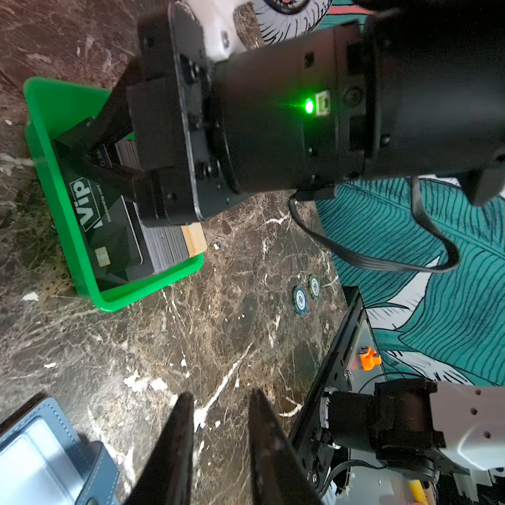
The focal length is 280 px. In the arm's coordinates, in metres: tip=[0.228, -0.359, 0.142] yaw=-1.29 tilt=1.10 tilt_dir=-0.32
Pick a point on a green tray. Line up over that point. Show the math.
Green tray: pixel (60, 102)
Going straight down, the gripper lands at: (60, 386)
Gap right in the image ≈ -0.041 m
Gap up in the image ≈ 0.152 m
Image right, in the arm's axes = (cos(yaw), sin(yaw)) = (cos(-1.29), sin(-1.29)) = (0.277, -0.961)
Image up, in the arm's axes = (-sin(yaw), cos(yaw)) = (0.961, 0.277)
Move = gap right × image right + gap up × image up = -0.041 × (0.277, -0.961) + 0.152 × (0.961, 0.277) = (0.135, 0.082) m
Goal = tip + move = (0.228, -0.359) + (0.135, 0.082) = (0.363, -0.277) m
Distance to move = √(0.135² + 0.082²) = 0.158 m
Already lined up (within 0.02 m)? 0.158 ≥ 0.02, so no
